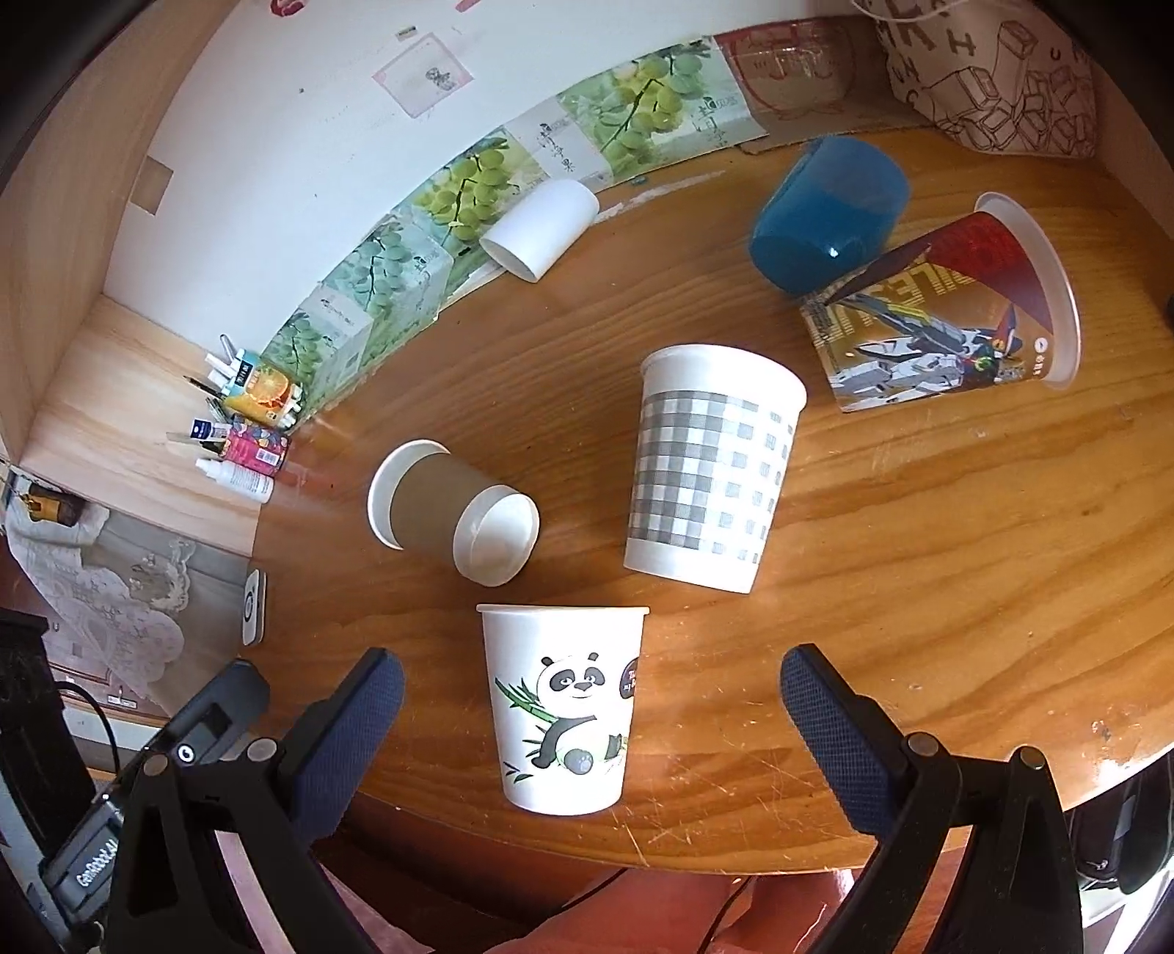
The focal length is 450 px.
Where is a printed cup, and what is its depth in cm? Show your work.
Position in the image: (430, 505)
Edges: (431, 557), (475, 468)
Size in the image = sqrt((475 - 431)^2 + (557 - 468)^2) = 99 px
Physical size ≈ 5.2 cm
Depth = focal length * physical size / size in the image = 450 * 5.2 / 99 = 23.6 cm
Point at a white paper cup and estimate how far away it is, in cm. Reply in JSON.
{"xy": [560, 667], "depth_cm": 15.0}
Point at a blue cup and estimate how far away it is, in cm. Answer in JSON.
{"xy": [829, 220], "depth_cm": 16.1}
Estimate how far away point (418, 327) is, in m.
0.43
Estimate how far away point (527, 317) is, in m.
0.33
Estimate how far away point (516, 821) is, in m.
0.20
